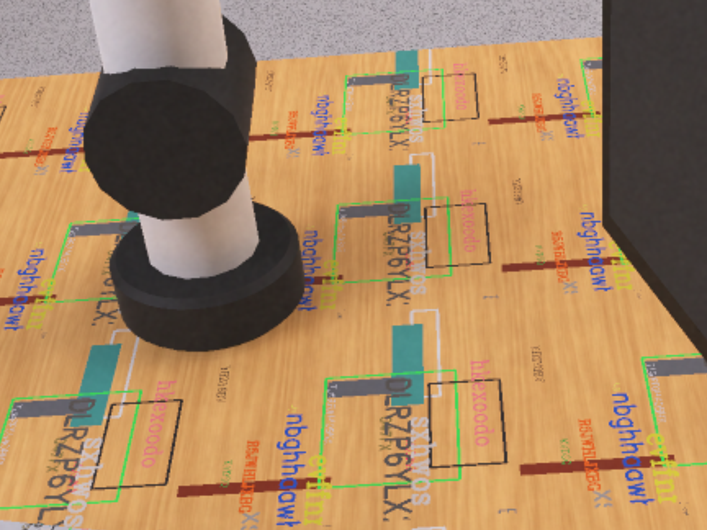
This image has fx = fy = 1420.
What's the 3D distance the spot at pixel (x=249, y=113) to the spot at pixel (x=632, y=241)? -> approximately 222 mm
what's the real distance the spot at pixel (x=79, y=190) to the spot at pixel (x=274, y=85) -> approximately 162 mm
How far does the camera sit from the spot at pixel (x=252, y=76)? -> approximately 733 mm
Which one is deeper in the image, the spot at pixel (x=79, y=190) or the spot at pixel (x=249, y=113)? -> the spot at pixel (x=79, y=190)
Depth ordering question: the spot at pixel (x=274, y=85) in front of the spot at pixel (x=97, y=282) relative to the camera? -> nope
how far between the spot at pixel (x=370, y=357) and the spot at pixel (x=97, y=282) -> approximately 177 mm
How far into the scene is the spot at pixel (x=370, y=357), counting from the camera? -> approximately 731 mm
